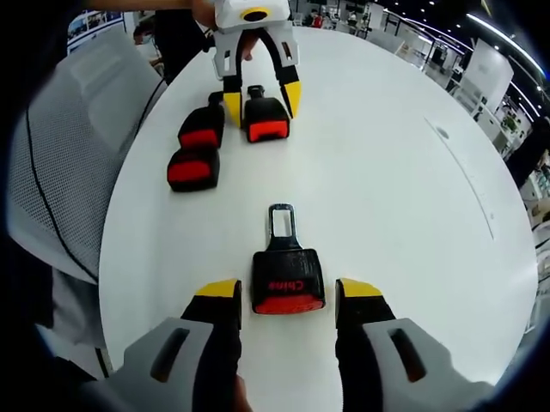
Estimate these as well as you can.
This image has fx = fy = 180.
Operator: Depth estimate for the spot at pixel (335, 279), please.
Robot: 14.0 centimeters from the camera.
Operator: Looking at this photo, is the spot at pixel (426, 154) or the spot at pixel (331, 168) farther from where the picture was taken?
Robot: The spot at pixel (426, 154) is further.
Operator: Not the pixel distance, the real one: how far is the spot at pixel (284, 82) from the spot at pixel (426, 154)?
Robot: About 26.4 centimeters.
Operator: closer to camera: the spot at pixel (148, 207) or the spot at pixel (140, 247)?
Robot: Pretty sure it's the spot at pixel (140, 247).
Operator: Is the gap between the camera and the spot at pixel (284, 82) smaller than 30 centimeters? Yes or no?
Robot: yes
